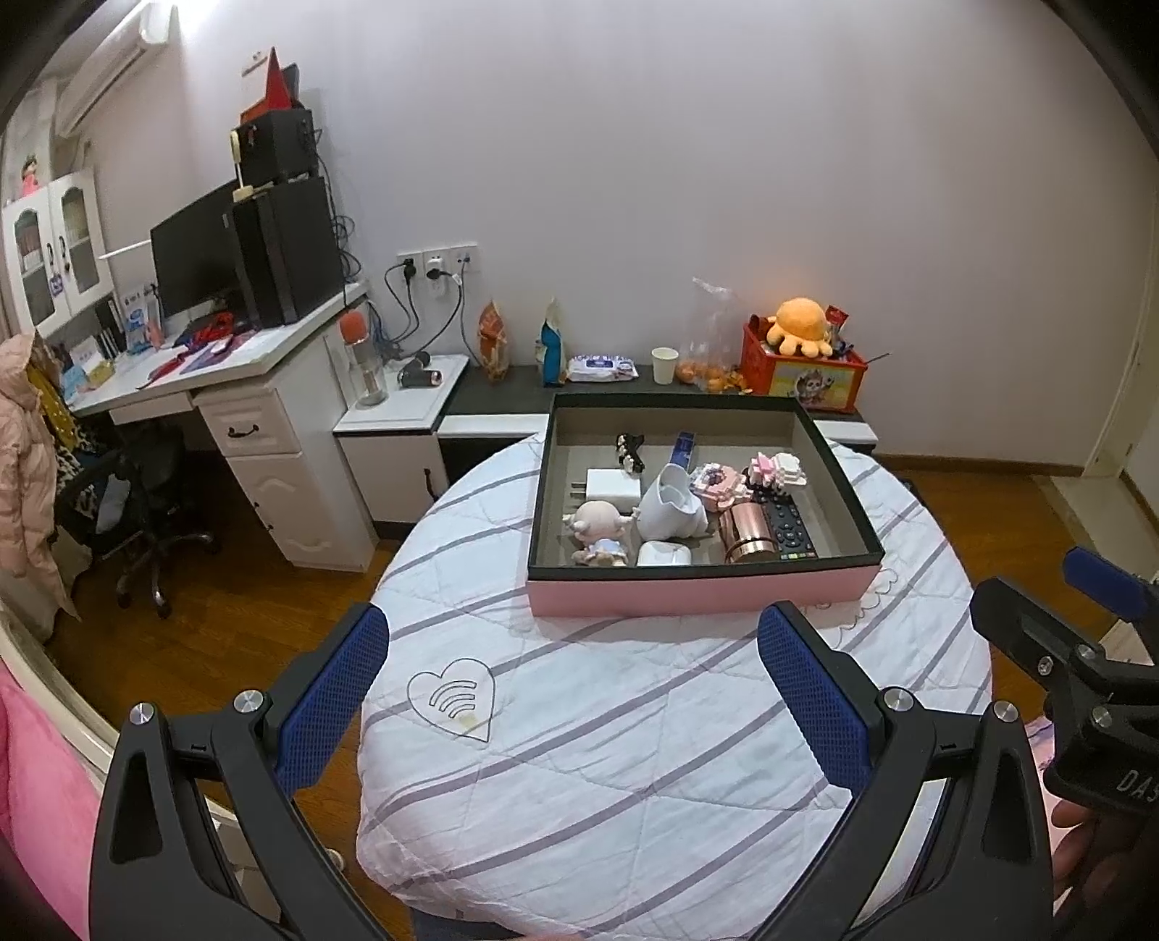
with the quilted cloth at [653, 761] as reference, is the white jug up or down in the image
up

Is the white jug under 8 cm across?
yes

